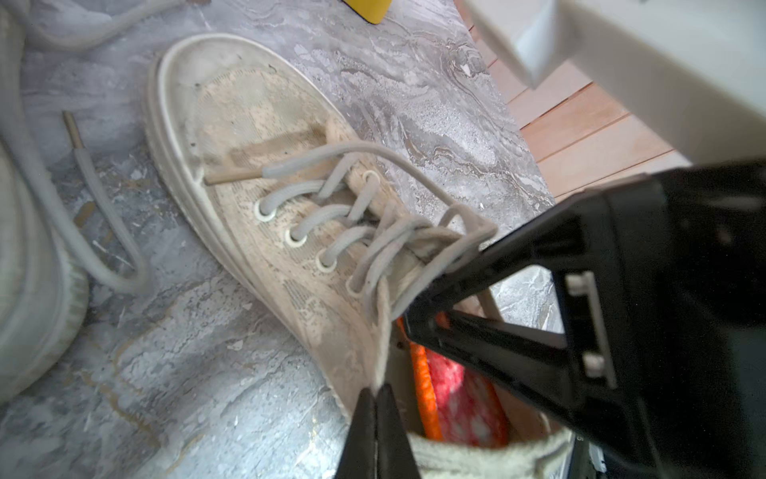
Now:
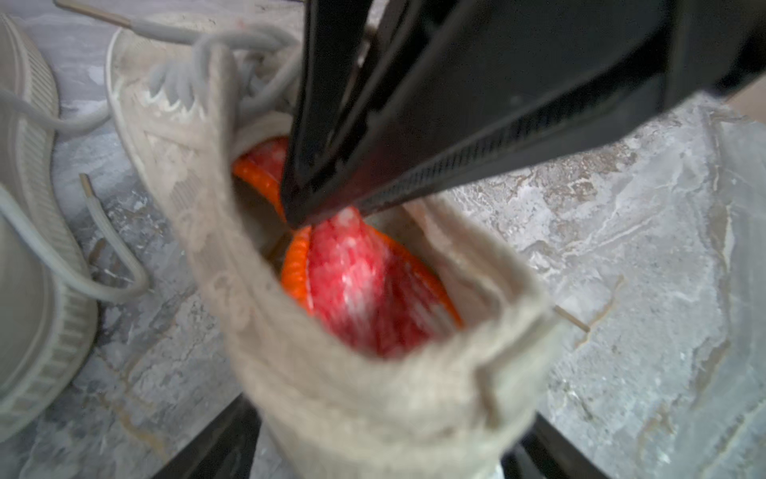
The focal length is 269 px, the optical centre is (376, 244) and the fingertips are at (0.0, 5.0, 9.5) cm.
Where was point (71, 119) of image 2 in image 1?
[50, 24]
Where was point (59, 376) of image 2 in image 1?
[55, 357]
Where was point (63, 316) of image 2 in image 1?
[68, 299]
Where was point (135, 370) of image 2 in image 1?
[125, 354]
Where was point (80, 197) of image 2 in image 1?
[61, 140]
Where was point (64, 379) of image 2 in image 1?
[55, 359]
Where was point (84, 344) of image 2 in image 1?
[79, 325]
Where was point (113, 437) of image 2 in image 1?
[99, 416]
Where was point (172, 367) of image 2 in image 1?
[164, 357]
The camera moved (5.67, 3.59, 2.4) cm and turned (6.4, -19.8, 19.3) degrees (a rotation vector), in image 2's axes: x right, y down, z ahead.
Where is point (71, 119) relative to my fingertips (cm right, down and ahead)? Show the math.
In image 1: (50, 24)
Lens distortion: small
Corrected for the turn = (50, 24) rotated by (-6.4, 19.8, -19.3) degrees = (195, 188)
Disparity in x = 195 - 71 = 124 px
Pixels from centre = 195 - 376 = -181 px
Depth = (focal length · move right - pixels from centre · move ahead) / disparity = (269 · 5.67 - (-181) · 2.4) / 124 = (1525.23 - (-434.4)) / 124 = 1959.63 / 124 = 15.8 cm
Right of the camera ≈ -18.0 cm
Down from the camera ≈ -7.0 cm
From the fingertips = (right, down, depth) - fingertips = (-18.0, -7.0, 15.8) - (0.0, 5.0, 9.5) = (-18.0, -12.0, 6.3) cm
Between the fingers? no
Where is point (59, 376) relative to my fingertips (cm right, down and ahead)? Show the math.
In image 1: (55, 357)
Lens distortion: small
Corrected for the turn = (55, 357) rotated by (-6.4, 19.8, -19.3) degrees = (250, 429)
Disparity in x = 250 - 59 = 191 px
Pixels from centre = 250 - 376 = -126 px
Depth = (focal length · move right - pixels from centre · move ahead) / disparity = (269 · 5.67 - (-126) · 2.4) / 191 = (1525.23 - (-302.4)) / 191 = 1827.63 / 191 = 9.6 cm
Right of the camera ≈ -11.4 cm
Down from the camera ≈ 4.4 cm
From the fingertips = (right, down, depth) - fingertips = (-11.4, 4.4, 9.6) - (0.0, 5.0, 9.5) = (-11.4, -0.6, 0.1) cm
Between the fingers? no
